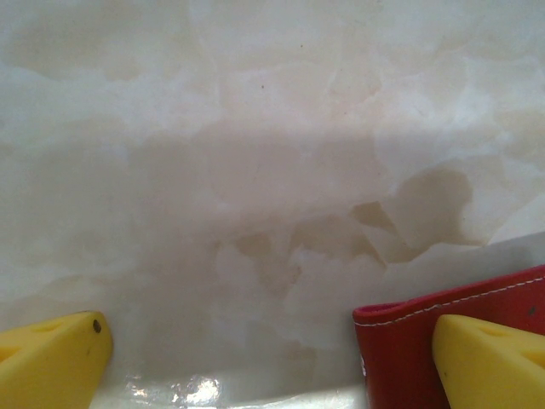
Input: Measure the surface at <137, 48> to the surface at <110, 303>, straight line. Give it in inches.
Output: 2.8
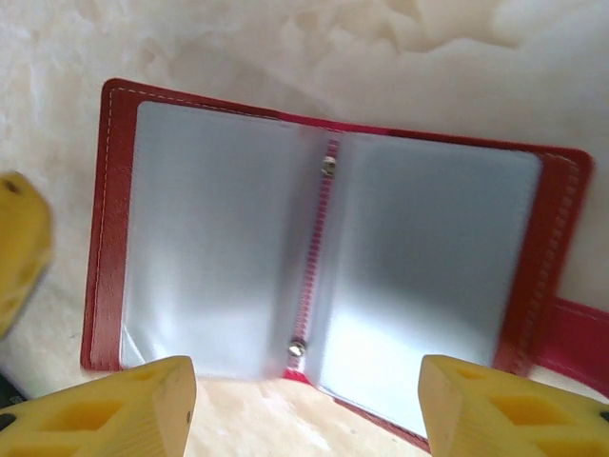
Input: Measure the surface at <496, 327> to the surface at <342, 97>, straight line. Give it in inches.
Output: 3.6
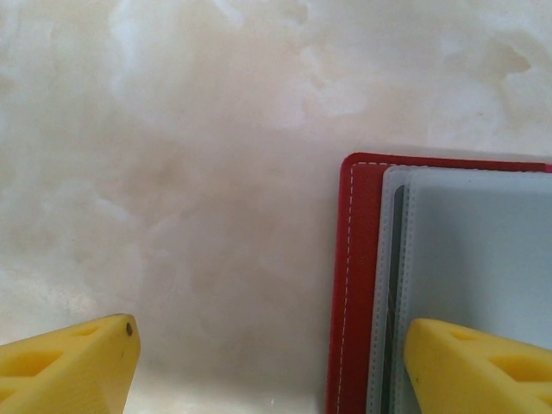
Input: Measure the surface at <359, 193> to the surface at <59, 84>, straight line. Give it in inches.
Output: 4.3
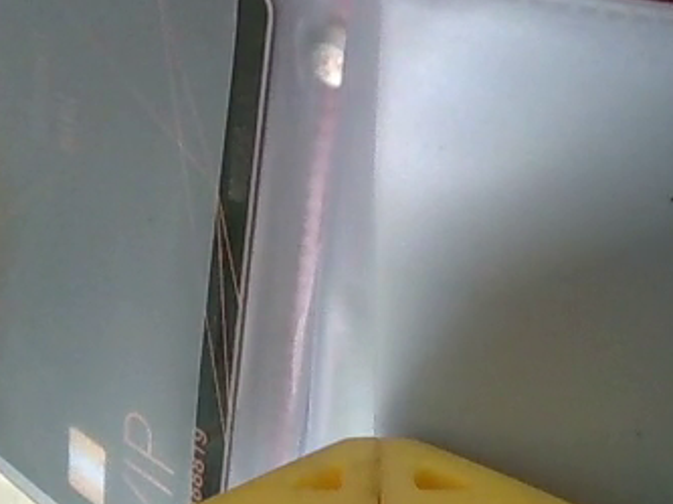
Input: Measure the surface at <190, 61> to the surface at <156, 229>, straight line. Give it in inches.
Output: 1.0
